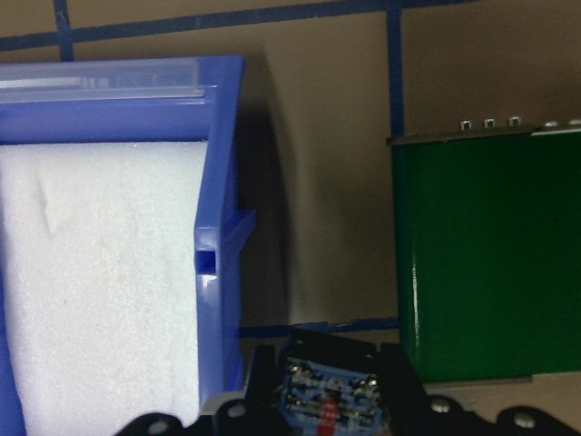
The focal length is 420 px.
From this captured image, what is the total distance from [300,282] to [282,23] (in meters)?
0.19

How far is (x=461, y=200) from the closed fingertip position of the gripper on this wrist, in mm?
141

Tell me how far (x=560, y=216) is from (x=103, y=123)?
286 millimetres

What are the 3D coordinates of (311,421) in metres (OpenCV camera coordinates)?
(0.005, 0.052, 0.108)

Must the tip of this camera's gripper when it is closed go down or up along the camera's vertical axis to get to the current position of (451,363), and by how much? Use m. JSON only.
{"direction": "down", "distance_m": 0.032}

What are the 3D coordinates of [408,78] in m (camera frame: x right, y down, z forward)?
(0.083, -0.102, 0.305)

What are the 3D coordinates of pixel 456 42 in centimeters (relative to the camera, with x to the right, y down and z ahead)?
(11.7, -12.7, 30.1)

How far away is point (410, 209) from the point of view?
0.818 ft

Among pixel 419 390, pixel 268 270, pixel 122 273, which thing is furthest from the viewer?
pixel 268 270

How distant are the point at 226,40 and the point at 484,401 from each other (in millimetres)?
345

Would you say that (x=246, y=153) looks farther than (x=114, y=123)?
Yes

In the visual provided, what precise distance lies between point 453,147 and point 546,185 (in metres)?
0.06

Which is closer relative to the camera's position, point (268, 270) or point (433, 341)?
point (433, 341)

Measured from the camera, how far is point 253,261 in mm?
326

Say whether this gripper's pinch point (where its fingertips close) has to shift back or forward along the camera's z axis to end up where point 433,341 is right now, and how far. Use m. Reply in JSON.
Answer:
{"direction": "forward", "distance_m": 0.099}

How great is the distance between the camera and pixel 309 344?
14.3 cm

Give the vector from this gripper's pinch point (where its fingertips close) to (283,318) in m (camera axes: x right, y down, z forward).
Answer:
(-0.020, 0.020, 0.172)

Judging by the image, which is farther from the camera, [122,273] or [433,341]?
[122,273]

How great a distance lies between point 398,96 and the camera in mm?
307

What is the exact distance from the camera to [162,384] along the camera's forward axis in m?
0.31

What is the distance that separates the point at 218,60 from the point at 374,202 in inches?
5.86

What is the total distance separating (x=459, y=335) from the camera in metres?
0.26

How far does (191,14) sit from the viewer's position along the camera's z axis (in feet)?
0.99

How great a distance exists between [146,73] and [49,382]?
0.23 metres

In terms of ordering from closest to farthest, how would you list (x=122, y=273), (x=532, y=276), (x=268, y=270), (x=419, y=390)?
(x=419, y=390), (x=532, y=276), (x=122, y=273), (x=268, y=270)

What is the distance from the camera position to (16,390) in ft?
1.02

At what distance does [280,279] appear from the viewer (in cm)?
32.7
